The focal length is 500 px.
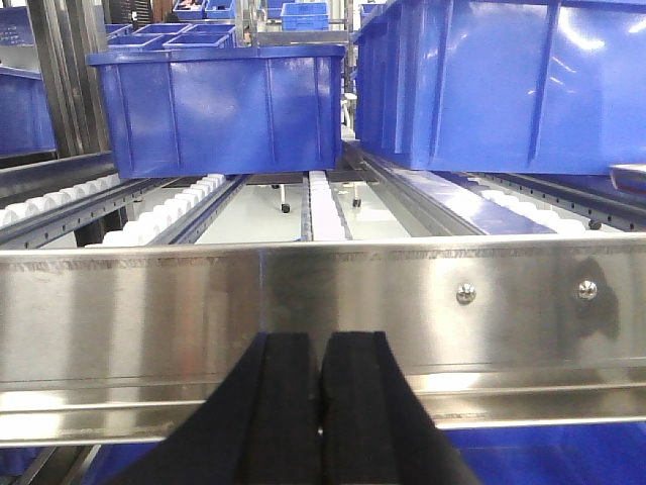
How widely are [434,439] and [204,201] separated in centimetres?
54.2

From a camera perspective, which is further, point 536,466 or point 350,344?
point 536,466

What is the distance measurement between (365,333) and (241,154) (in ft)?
2.106

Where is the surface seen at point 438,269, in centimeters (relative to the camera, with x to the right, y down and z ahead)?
(5.9, 2.3, 23.3)

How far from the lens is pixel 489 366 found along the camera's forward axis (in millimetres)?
242

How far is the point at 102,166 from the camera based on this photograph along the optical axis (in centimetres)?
81.1

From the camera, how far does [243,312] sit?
23.4cm

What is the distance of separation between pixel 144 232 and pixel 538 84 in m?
0.385

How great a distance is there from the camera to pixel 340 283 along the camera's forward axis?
9.12 inches

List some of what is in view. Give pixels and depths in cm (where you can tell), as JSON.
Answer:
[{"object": "white roller tracks", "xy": [323, 207]}, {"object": "beam", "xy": [151, 303], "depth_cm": 23.4}]

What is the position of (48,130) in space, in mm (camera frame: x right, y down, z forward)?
(-521, -177, 998)

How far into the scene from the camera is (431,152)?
1.671 ft

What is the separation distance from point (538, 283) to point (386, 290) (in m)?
0.071

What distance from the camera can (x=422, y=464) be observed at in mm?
70

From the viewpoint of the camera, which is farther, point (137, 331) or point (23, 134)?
point (23, 134)

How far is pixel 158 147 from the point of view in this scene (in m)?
0.722

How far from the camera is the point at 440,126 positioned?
19.56 inches

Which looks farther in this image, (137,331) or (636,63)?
(636,63)
